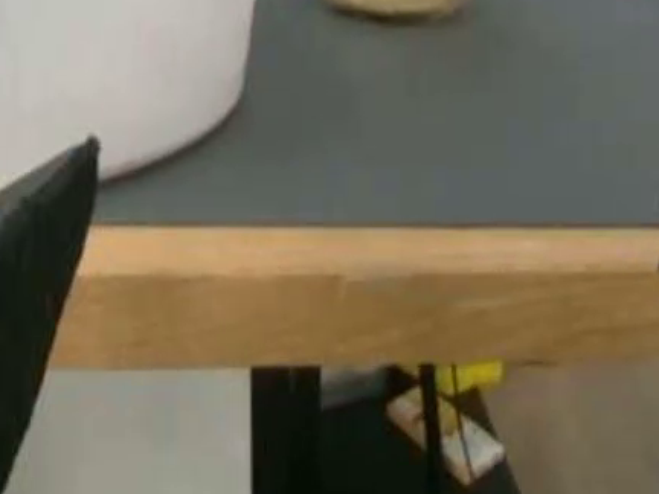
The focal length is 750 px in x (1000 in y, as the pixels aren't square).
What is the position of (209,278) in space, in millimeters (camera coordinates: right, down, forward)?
(-31, 6, 192)

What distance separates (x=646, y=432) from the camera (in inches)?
58.74

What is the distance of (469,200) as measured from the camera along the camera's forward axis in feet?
0.76

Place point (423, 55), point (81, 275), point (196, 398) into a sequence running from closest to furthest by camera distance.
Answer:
point (81, 275)
point (423, 55)
point (196, 398)

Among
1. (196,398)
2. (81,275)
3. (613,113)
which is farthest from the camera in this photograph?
(196,398)

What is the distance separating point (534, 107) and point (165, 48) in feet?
0.52

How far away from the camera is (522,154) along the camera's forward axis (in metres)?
0.26

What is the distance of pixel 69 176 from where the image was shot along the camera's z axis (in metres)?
0.12

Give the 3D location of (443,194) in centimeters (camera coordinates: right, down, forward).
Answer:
(3.6, -1.3, 23.4)

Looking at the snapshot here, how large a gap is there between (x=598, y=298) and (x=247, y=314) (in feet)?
0.31

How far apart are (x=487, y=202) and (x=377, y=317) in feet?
0.17

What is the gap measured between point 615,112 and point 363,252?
15.5 centimetres

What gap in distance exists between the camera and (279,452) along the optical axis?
3.756ft

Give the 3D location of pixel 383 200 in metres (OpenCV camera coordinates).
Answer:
(0.017, -0.011, 0.228)

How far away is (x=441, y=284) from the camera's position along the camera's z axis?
20.0cm

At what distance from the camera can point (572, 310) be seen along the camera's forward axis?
0.672ft

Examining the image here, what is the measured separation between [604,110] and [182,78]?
6.87 inches

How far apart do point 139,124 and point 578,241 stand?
13.4 cm

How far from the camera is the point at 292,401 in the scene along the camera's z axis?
116.1 centimetres

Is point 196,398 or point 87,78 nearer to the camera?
point 87,78

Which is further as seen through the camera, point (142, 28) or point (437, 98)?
point (437, 98)

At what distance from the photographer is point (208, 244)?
0.20 meters

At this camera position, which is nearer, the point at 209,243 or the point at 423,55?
the point at 209,243
